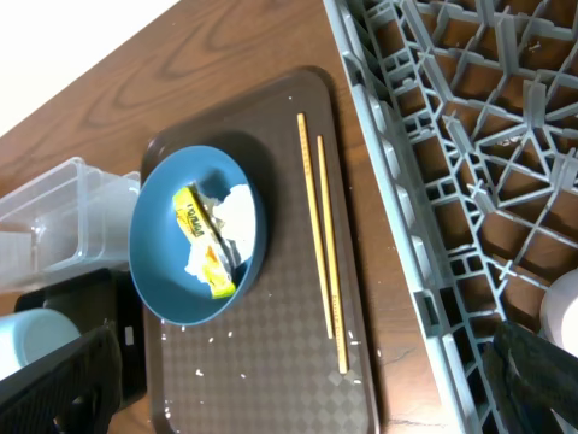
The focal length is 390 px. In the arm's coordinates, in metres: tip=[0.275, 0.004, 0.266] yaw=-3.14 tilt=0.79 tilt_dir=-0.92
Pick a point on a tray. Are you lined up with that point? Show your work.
Tray: pixel (270, 387)
Going straight down, the gripper lands at: (464, 307)
Gap right in the picture ≈ -0.198 m
Gap up in the picture ≈ -0.092 m
Picture right, in the arm's axes = (cos(yaw), sin(yaw)) = (cos(-3.14), sin(-3.14)) = (-1.000, -0.002)
Picture up, in the arm's axes = (-sin(yaw), cos(yaw)) = (0.002, -1.000)
Move = gap right × picture right + gap up × picture up = -0.198 × (-1.000, -0.002) + (-0.092) × (0.002, -1.000) = (0.198, 0.092) m
New position = tip + move = (0.275, 0.004) + (0.198, 0.092) = (0.473, 0.096) m
Length of the move = √(0.198² + 0.092²) = 0.218 m
Lined up (within 0.02 m)? 0.218 ≥ 0.02, so no
